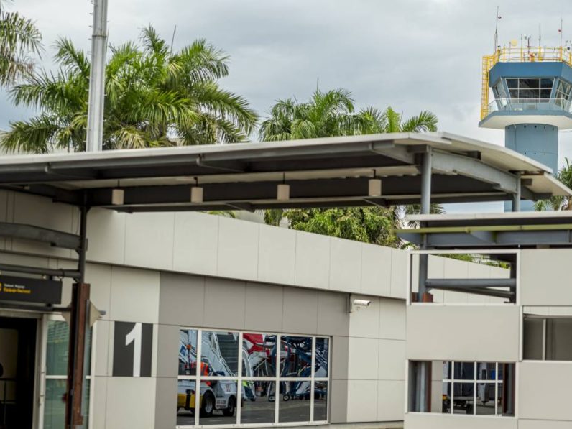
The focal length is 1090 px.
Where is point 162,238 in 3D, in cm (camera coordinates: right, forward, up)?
(-245, 2165, -49)

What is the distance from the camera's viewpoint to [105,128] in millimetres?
28172

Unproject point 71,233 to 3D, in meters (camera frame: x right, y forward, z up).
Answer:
(-3.78, 19.25, -0.34)

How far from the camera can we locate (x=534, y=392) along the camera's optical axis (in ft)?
40.5

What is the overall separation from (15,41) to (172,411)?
31.9 feet

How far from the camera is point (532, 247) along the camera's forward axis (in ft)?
43.9

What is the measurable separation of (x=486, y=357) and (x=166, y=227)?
10.3 meters

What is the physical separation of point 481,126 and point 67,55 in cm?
4771

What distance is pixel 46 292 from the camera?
1870 centimetres

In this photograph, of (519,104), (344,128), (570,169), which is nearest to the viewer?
(344,128)

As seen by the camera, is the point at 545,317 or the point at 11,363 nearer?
the point at 545,317

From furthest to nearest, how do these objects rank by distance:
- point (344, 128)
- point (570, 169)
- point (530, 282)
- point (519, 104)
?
point (519, 104) > point (570, 169) > point (344, 128) > point (530, 282)

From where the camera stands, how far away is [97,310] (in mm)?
19130

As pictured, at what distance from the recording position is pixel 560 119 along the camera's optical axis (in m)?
68.2

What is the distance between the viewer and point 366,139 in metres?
13.4

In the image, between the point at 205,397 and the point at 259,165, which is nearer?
the point at 259,165

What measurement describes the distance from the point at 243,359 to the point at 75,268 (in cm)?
557

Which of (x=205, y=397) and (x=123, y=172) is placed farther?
(x=205, y=397)

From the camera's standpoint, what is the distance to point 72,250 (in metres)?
19.6

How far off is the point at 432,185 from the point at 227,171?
125 inches

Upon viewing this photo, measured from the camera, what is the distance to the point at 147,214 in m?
21.3

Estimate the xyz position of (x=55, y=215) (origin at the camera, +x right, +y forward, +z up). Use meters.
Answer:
(-4.04, 19.17, -0.01)

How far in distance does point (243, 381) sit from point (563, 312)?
39.7ft
